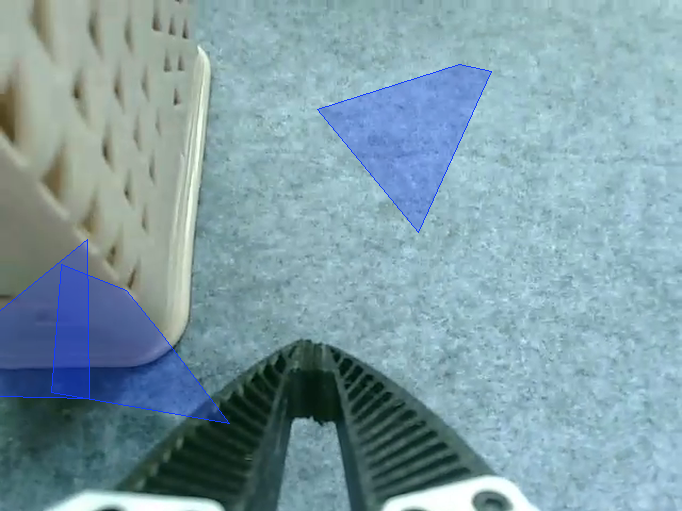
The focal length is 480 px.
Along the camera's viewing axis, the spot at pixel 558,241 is 19.3 cm out.
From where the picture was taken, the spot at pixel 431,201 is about 19.2 cm away.
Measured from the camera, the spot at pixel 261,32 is 21.5 cm away.
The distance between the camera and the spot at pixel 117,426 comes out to 15.7 cm.
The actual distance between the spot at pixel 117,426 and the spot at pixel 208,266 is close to 6.0 cm.
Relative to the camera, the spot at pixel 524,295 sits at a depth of 18.3 cm.
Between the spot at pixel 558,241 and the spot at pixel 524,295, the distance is 2.9 cm.
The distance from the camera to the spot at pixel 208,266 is 17.7 cm.
